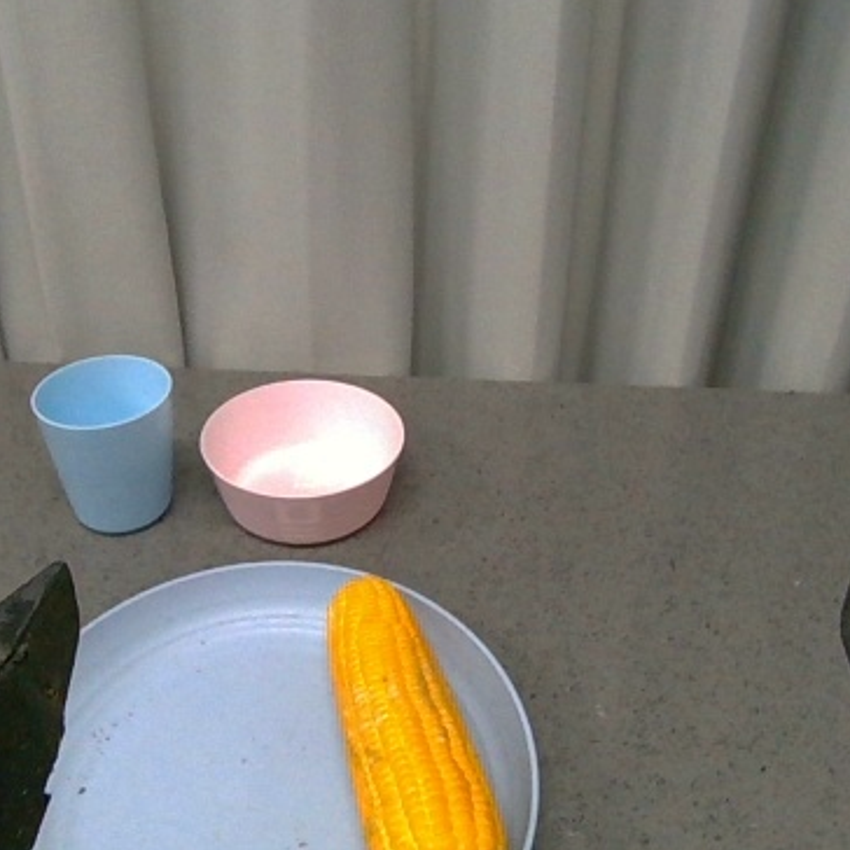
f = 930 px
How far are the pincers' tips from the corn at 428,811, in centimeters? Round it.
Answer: Close to 27 cm.
